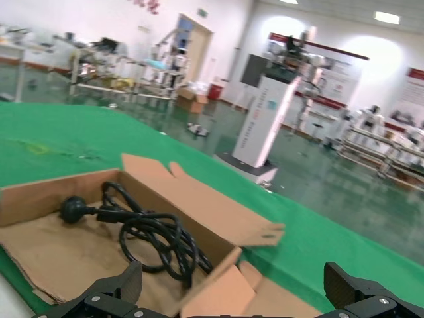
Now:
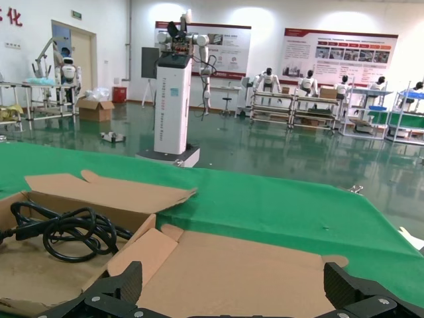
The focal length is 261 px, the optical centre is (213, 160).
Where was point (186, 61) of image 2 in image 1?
[293, 77]
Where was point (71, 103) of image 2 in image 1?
[172, 88]
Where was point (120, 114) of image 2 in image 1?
[209, 111]
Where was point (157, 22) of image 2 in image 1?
[272, 34]
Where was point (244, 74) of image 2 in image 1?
[344, 105]
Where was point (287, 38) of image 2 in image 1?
[409, 79]
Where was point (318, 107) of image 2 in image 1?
[422, 164]
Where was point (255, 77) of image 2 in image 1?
[356, 112]
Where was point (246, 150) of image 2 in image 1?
[321, 183]
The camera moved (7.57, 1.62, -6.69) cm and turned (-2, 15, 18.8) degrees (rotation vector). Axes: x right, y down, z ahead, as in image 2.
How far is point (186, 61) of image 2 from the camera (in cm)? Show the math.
Same point in image 1: (293, 77)
Lens distortion: small
Without the rotation = (293, 77) rotated by (2, -15, -18.8) degrees = (193, 60)
Disparity in x = 193 - 186 = 7 px, too small to triangulate
Depth ≈ 247.4 cm
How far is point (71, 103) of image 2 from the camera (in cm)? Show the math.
Same point in image 1: (172, 88)
Lens distortion: small
Without the rotation = (172, 88) rotated by (2, -15, -18.8) degrees = (72, 102)
Disparity in x = 72 - 71 = 1 px, too small to triangulate
Depth ≈ 523.0 cm
